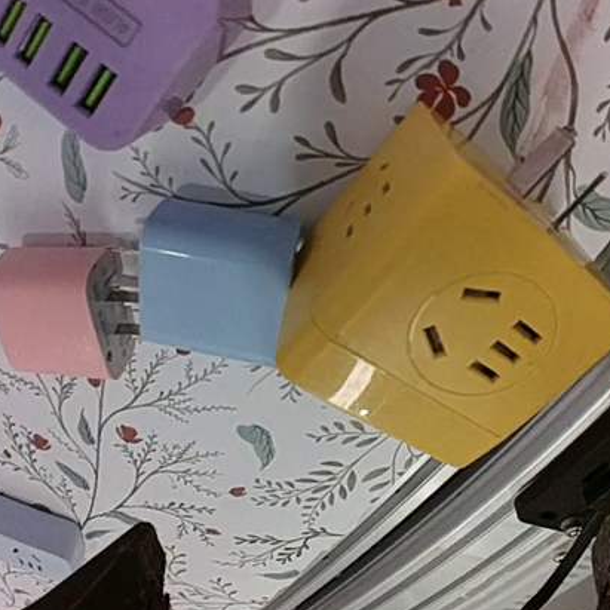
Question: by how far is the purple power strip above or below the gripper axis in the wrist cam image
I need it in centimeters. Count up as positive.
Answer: 10.2

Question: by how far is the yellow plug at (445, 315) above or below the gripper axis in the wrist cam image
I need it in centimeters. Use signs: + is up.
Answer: 4.2

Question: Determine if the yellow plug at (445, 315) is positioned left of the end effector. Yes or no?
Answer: No

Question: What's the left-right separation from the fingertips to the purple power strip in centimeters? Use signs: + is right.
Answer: -6.0

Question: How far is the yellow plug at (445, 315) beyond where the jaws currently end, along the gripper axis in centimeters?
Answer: 2.4

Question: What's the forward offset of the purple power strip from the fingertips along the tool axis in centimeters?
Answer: 4.4

